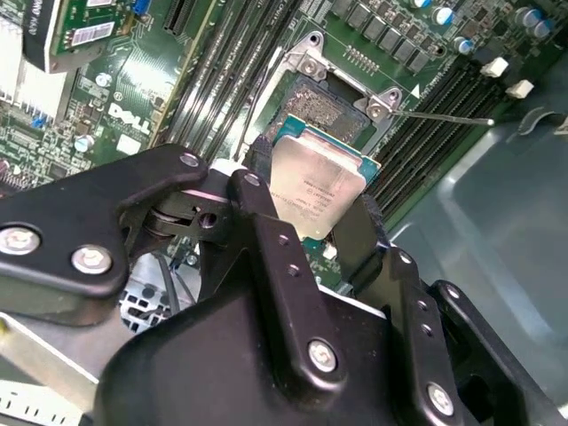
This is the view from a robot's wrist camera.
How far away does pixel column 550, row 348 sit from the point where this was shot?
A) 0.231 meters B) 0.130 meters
B

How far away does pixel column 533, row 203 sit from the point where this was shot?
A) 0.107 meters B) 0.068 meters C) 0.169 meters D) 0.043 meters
C

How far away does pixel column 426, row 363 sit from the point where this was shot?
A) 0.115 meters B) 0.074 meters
B

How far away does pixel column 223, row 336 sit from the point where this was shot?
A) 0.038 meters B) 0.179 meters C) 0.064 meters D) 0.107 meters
C

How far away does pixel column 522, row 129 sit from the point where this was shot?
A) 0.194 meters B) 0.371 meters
A

